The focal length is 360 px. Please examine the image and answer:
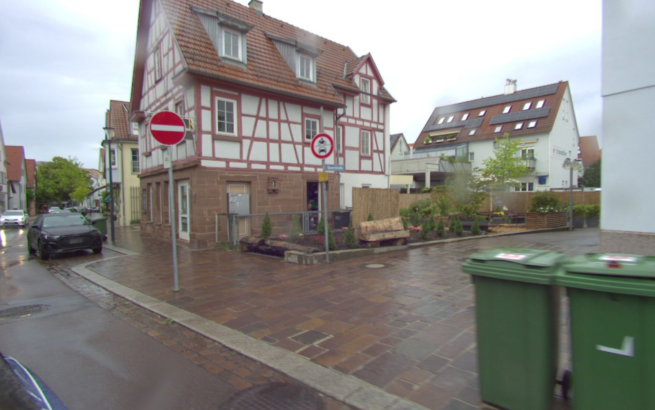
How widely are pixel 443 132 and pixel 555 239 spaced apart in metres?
37.8

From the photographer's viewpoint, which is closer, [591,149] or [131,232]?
[131,232]

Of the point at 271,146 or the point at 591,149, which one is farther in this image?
the point at 591,149

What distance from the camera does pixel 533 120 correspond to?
39.5 metres

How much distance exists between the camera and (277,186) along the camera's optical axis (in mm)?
13846

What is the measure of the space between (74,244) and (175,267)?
334cm

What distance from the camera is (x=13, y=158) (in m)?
58.7

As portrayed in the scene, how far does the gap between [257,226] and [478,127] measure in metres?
38.4

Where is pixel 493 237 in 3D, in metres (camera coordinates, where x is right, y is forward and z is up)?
(5.70, 12.54, -1.06)

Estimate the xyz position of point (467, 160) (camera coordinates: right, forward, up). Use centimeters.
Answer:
(1677, 4365, 510)

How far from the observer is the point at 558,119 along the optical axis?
39.5 metres

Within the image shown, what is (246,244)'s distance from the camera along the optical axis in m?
10.7

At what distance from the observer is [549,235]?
13.9 m

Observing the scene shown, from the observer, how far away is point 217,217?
1230cm

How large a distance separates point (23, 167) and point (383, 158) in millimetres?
68296

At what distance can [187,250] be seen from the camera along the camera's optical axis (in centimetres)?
1193

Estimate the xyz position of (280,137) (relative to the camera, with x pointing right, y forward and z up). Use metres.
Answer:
(-1.84, 14.14, 2.54)

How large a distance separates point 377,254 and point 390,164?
39.3ft

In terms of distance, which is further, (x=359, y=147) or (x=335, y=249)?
(x=335, y=249)

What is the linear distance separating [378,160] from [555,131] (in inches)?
1136

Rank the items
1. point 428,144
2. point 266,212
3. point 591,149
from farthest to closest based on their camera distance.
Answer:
point 591,149
point 428,144
point 266,212

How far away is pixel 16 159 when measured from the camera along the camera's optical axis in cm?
5878

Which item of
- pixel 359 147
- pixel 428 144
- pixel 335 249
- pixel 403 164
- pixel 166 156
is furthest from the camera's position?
pixel 428 144
